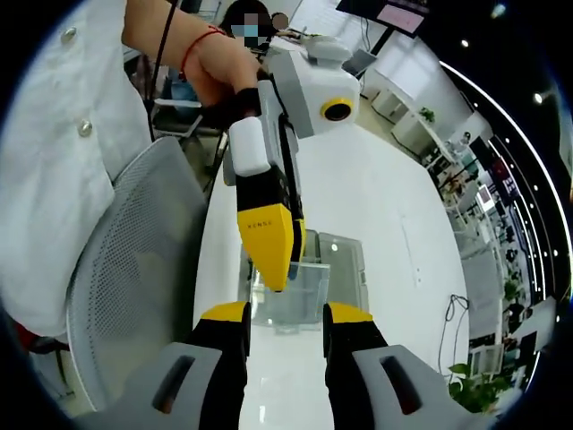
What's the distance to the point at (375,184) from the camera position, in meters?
Close to 0.588m.
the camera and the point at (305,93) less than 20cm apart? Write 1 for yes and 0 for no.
1
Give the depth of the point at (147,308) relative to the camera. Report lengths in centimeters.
About 17.1cm from the camera.
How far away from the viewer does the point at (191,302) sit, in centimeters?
Its depth is about 25.9cm.
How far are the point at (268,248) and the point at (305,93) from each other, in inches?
About 4.2in, straight-line.
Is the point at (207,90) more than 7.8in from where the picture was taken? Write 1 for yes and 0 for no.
0
